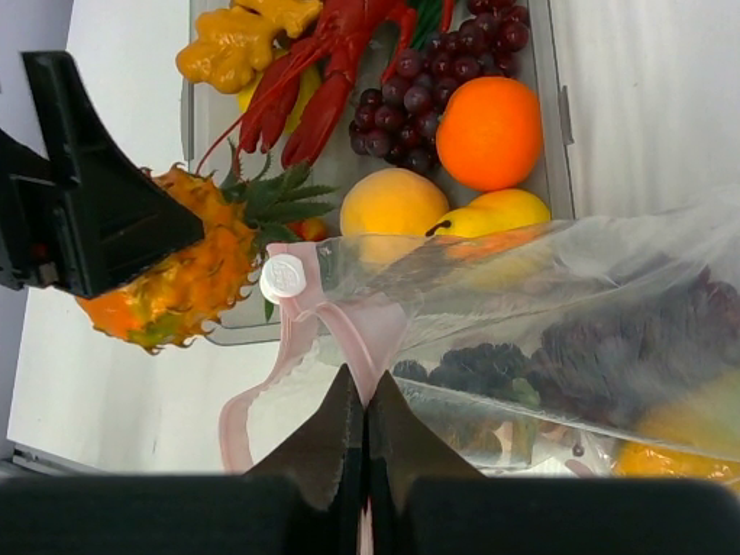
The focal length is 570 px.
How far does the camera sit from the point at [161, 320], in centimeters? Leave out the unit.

32.6

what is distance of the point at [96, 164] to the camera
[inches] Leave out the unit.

9.8

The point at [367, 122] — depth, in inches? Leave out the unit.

17.4

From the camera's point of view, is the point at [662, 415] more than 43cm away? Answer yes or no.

No.

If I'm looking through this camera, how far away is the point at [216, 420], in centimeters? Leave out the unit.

55.2

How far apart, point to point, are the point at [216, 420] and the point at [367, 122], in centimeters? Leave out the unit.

31.9

